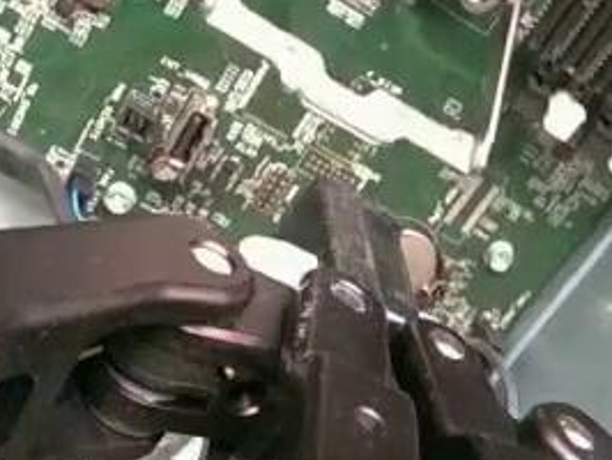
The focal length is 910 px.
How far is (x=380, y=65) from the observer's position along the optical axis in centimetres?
22.5

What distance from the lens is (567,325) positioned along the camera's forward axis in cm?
24.1

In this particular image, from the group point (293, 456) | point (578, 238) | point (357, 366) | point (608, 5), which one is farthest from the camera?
point (578, 238)

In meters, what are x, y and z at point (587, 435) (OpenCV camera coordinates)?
(0.037, 0.027, 0.119)

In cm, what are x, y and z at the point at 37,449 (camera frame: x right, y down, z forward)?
(-3.0, 2.5, 10.0)

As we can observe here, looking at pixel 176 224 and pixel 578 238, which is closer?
pixel 176 224

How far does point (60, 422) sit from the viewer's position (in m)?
0.104

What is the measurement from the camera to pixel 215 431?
0.113m

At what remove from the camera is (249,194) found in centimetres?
23.7

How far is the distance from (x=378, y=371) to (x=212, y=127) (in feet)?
0.425

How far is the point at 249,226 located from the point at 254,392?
0.127 m

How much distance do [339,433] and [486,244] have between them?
168 mm

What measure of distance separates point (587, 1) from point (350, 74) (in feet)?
0.191

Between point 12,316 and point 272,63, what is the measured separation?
0.148 meters

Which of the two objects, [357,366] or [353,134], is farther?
[353,134]

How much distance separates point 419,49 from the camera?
0.737 feet

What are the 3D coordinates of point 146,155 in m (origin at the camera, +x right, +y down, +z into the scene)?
(-0.040, -0.019, 0.229)

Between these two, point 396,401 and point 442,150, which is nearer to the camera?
point 396,401

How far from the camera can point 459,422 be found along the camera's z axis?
0.356ft

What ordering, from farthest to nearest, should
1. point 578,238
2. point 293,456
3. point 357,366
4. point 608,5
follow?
point 578,238
point 608,5
point 357,366
point 293,456

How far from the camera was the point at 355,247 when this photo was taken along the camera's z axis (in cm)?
14.6

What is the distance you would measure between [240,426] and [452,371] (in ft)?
0.097

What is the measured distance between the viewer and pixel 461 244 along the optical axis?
247 millimetres
